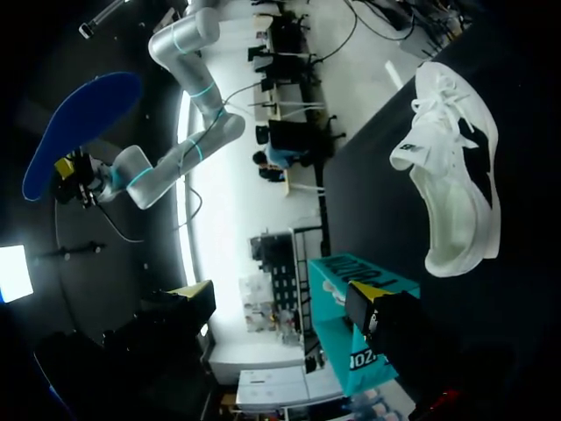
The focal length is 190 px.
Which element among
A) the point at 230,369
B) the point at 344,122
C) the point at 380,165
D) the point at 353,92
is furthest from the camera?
the point at 230,369

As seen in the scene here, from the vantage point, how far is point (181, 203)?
2772 mm

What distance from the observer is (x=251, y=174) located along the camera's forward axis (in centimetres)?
319.0

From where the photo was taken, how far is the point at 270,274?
280.8 cm

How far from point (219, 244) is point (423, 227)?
322.7 centimetres

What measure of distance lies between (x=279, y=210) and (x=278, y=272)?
1062 millimetres

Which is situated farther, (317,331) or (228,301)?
(228,301)

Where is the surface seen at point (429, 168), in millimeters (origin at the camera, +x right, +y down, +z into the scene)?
(135, -42, 125)

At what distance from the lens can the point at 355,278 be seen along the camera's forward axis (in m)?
0.400

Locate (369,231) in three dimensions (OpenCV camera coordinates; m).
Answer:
(0.257, 0.046, 0.495)

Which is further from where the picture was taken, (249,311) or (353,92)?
(249,311)

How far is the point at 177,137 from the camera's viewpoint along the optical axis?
262.8cm

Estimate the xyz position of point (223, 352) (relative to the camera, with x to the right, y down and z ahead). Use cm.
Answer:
(-116.4, 275.1, 284.3)

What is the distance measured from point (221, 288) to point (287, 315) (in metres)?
1.319

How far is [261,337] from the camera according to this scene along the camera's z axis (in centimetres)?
318.9

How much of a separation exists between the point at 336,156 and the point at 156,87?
14.397 feet

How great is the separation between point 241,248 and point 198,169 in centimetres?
166.8

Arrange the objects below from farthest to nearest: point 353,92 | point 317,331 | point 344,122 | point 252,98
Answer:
1. point 252,98
2. point 344,122
3. point 353,92
4. point 317,331

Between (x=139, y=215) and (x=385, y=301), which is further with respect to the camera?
(x=139, y=215)

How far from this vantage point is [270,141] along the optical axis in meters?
2.047

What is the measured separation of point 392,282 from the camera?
32.5 cm

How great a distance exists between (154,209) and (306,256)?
287.6cm

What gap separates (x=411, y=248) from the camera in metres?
0.313
